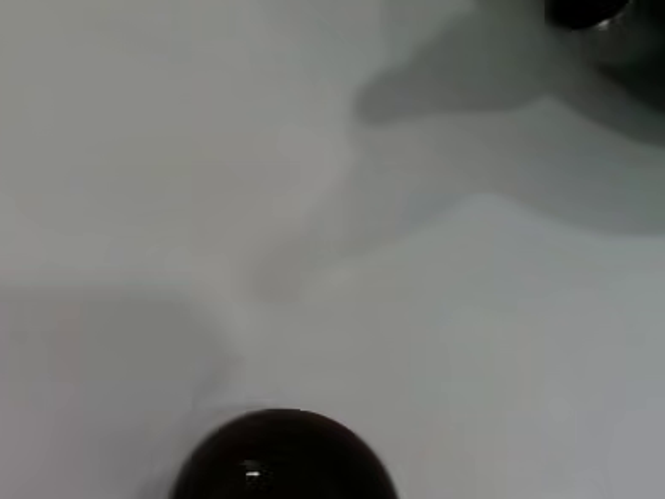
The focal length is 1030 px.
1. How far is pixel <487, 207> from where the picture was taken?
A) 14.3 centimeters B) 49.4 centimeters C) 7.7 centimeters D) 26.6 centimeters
D)
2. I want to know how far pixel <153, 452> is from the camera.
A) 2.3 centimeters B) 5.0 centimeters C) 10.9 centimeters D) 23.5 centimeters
D)
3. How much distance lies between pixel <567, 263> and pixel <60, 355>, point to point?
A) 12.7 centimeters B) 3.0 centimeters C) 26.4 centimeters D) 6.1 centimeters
A)
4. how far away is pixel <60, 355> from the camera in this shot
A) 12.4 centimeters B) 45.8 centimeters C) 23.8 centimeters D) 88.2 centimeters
C)
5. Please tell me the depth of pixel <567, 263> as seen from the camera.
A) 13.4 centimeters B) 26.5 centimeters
B)
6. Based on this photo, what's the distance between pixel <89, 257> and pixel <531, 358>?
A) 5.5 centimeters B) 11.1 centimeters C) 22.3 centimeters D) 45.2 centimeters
B)
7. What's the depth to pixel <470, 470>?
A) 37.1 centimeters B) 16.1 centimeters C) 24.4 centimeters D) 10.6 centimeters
C)
